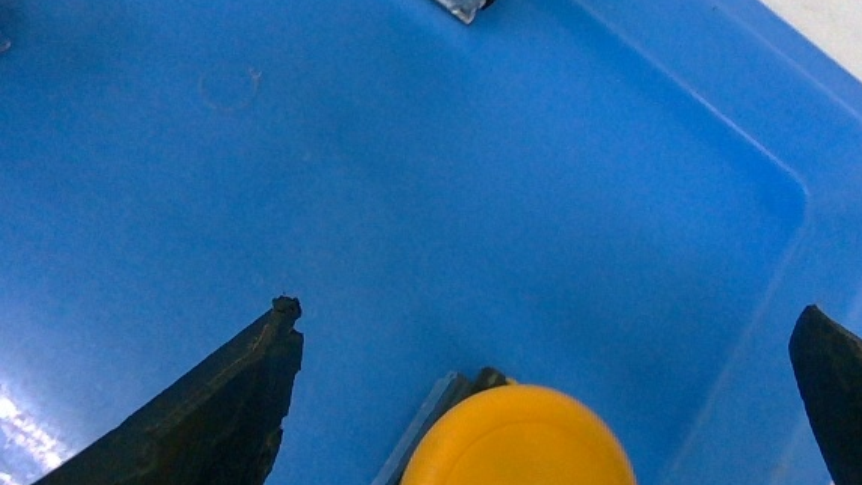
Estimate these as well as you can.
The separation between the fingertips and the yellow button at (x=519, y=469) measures 2 centimetres.
